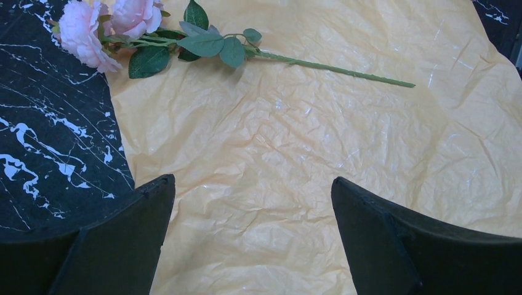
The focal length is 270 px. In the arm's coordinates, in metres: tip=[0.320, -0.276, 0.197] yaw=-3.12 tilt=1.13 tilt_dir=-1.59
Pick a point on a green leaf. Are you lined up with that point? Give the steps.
Green leaf: at (149, 58)
Spot straight below the gripper: (241, 200)
Error right in the picture ≈ -0.120 m
Error up in the picture ≈ 0.177 m
Picture right, in the arm's axes = (cos(yaw), sin(yaw)) = (cos(-3.12), sin(-3.12)) = (-1.000, -0.022)
Picture up, in the arm's axes = (-sin(yaw), cos(yaw)) = (0.022, -1.000)
Move = error right × picture right + error up × picture up = -0.120 × (-1.000, -0.022) + 0.177 × (0.022, -1.000) = (0.124, -0.174) m
New position = tip + move = (0.320, -0.276) + (0.124, -0.174) = (0.444, -0.450) m
Length of the move = √(0.124² + (-0.174)²) = 0.214 m
Lined up (within 0.02 m)? 0.214 ≥ 0.02, so no
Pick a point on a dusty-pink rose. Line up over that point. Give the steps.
Dusty-pink rose: at (136, 13)
Spot straight below the gripper: (241, 200)
Error right in the picture ≈ -0.127 m
Error up in the picture ≈ 0.210 m
Picture right, in the arm's axes = (cos(yaw), sin(yaw)) = (cos(-3.12), sin(-3.12)) = (-1.000, -0.022)
Picture up, in the arm's axes = (-sin(yaw), cos(yaw)) = (0.022, -1.000)
Move = error right × picture right + error up × picture up = -0.127 × (-1.000, -0.022) + 0.210 × (0.022, -1.000) = (0.132, -0.207) m
New position = tip + move = (0.320, -0.276) + (0.132, -0.207) = (0.452, -0.483) m
Length of the move = √(0.132² + (-0.207)²) = 0.246 m
Lined up before the move (within 0.02 m)? 0.246 ≥ 0.02, so no
